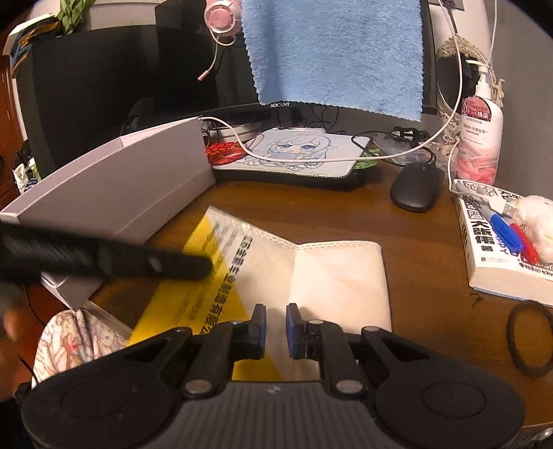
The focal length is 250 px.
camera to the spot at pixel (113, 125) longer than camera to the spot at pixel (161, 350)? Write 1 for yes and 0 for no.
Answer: 1
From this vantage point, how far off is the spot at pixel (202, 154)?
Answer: Close to 358 millimeters.
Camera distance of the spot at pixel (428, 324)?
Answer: Maybe 150 millimeters.
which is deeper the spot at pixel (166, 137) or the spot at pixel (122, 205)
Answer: The spot at pixel (166, 137), it's more distant.
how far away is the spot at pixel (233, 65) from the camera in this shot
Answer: Roughly 422 millimeters from the viewpoint.
